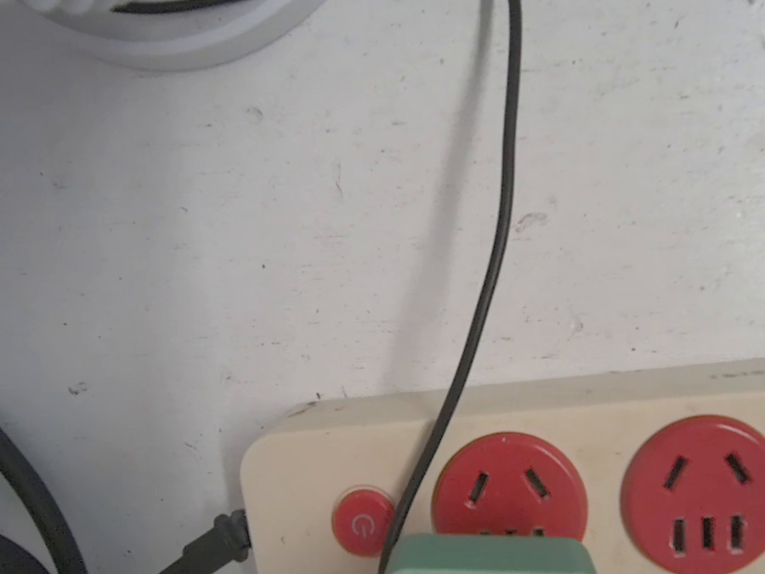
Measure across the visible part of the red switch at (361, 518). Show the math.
True size ≈ 1.7 cm
Edge pixels: (348, 552), (374, 488)
Size in pixels = √((374 - 348)² + (552 - 488)²) = 69 px
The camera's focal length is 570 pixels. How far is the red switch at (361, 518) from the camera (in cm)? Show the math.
Depth = focal length · true size / size in pixels = 570 · 1.7 / 69 = 14.0 cm
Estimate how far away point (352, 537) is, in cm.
13.8
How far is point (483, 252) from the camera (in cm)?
15.1
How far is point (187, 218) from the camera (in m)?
0.158
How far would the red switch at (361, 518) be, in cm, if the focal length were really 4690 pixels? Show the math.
Depth = focal length · true size / size in pixels = 4690 · 1.7 / 69 = 115.6 cm
